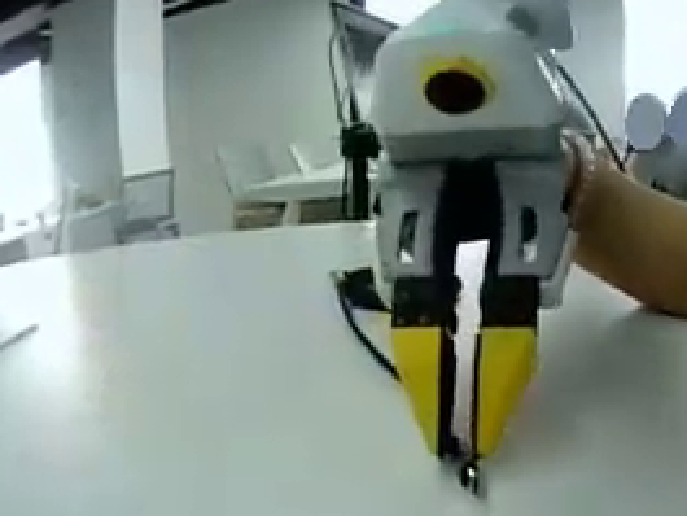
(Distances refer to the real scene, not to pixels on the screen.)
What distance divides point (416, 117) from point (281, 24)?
17.606 feet

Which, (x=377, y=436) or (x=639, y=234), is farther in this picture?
(x=639, y=234)

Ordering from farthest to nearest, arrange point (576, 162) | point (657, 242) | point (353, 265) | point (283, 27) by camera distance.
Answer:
point (283, 27)
point (353, 265)
point (657, 242)
point (576, 162)

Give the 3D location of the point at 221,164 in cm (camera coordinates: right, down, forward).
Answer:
(-64.6, -51.0, 283.8)

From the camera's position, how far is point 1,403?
0.309m

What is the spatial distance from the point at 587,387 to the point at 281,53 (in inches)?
208.28

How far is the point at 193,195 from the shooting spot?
17.478 feet

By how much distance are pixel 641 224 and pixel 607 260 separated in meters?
0.033

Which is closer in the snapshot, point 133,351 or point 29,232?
point 133,351

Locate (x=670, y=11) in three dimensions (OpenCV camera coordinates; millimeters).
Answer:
(2772, -2497, 4067)

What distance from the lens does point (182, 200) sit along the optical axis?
17.569 feet

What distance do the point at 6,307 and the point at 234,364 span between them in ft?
1.597

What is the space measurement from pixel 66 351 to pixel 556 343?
36.0 cm

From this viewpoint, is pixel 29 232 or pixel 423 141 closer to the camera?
pixel 423 141

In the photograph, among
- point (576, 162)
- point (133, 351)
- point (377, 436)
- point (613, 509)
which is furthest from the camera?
point (133, 351)

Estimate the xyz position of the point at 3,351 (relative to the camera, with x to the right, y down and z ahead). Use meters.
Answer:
(-0.316, 0.061, 0.430)

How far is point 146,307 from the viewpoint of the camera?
0.487 meters

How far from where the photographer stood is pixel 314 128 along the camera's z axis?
16.469 feet

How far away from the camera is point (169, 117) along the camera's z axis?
5.383 meters

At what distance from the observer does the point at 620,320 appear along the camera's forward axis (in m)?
0.325

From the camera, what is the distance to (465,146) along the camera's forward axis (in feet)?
0.714

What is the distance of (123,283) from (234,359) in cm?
35.8

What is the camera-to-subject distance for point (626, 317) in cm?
33.2
